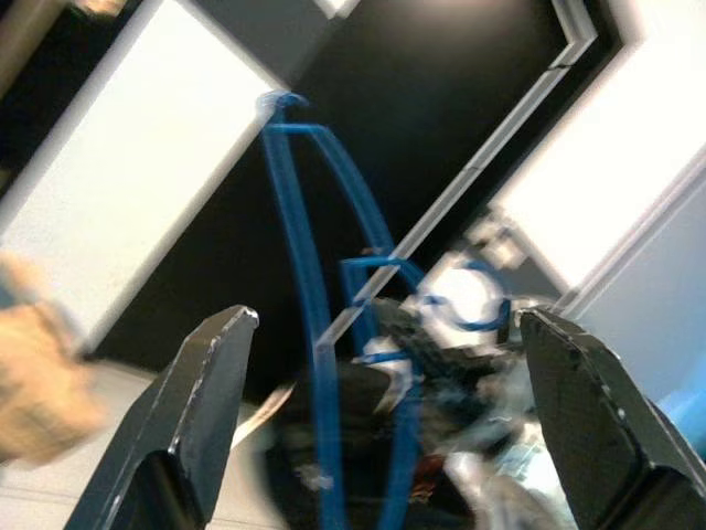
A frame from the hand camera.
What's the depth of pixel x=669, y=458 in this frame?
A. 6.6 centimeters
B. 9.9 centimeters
A
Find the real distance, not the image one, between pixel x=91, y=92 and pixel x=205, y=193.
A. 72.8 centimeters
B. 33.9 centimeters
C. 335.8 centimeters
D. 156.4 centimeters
B
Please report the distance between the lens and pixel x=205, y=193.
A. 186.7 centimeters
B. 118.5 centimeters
B
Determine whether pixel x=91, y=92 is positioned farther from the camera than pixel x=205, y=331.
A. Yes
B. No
A
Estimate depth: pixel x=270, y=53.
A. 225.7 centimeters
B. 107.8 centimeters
B
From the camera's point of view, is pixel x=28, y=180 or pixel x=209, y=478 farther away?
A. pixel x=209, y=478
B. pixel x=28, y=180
B
